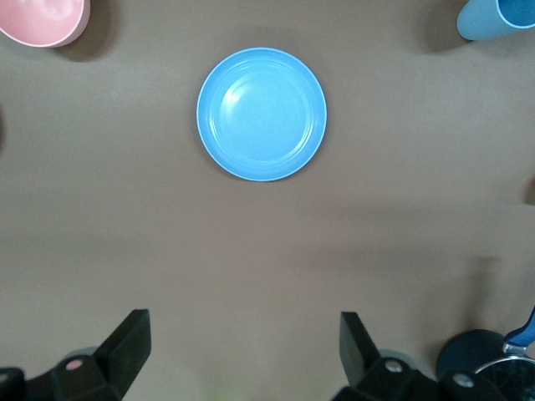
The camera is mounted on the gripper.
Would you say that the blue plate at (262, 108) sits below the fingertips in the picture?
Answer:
No.
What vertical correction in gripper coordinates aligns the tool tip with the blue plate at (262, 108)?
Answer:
Up by 16.5 centimeters.
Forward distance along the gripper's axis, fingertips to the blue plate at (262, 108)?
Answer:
36.1 centimeters.
